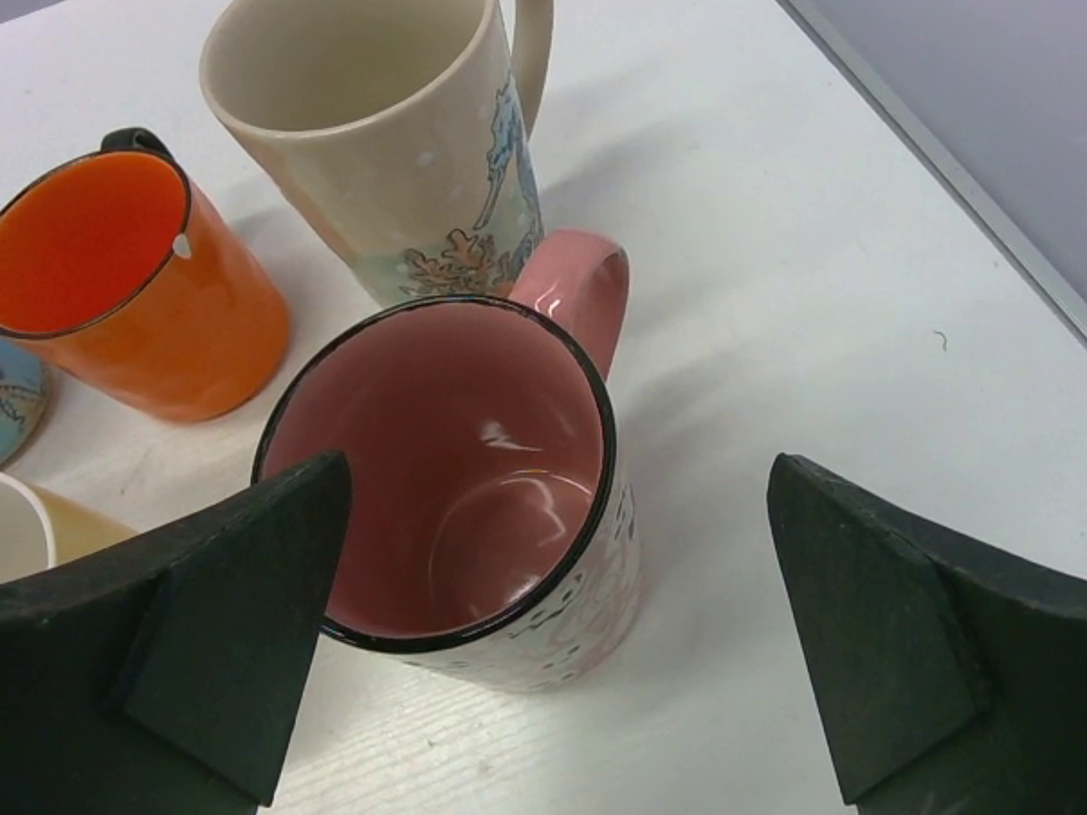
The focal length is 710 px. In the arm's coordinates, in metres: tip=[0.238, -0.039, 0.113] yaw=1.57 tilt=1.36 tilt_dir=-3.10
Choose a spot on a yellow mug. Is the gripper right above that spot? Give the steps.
Yellow mug: at (49, 531)
Spot straight below the gripper: (616, 583)
Error right in the image ≈ -0.135 m
Error up in the image ≈ -0.004 m
Image right, in the arm's axes = (cos(yaw), sin(yaw)) = (cos(1.57), sin(1.57)) = (0.001, 1.000)
Image up, in the arm's axes = (-sin(yaw), cos(yaw)) = (-1.000, 0.001)
Move = error right × image right + error up × image up = -0.135 × (0.001, 1.000) + (-0.004) × (-1.000, 0.001) = (0.004, -0.135) m
Target = tip + move = (0.238, -0.039) + (0.004, -0.135) = (0.242, -0.174) m
Distance to move = √(0.004² + (-0.135)²) = 0.135 m
Lined up (within 0.02 m)? 0.135 ≥ 0.02, so no
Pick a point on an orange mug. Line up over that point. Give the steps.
Orange mug: at (91, 220)
Spot straight below the gripper: (616, 583)
Error right in the image ≈ -0.213 m
Error up in the image ≈ 0.143 m
Image right, in the arm's axes = (cos(yaw), sin(yaw)) = (cos(1.57), sin(1.57)) = (0.001, 1.000)
Image up, in the arm's axes = (-sin(yaw), cos(yaw)) = (-1.000, 0.001)
Move = error right × image right + error up × image up = -0.213 × (0.001, 1.000) + 0.143 × (-1.000, 0.001) = (-0.143, -0.213) m
Target = tip + move = (0.238, -0.039) + (-0.143, -0.213) = (0.095, -0.252) m
Distance to move = √((-0.143)² + (-0.213)²) = 0.257 m
Already lined up (within 0.02 m)? 0.257 ≥ 0.02, so no
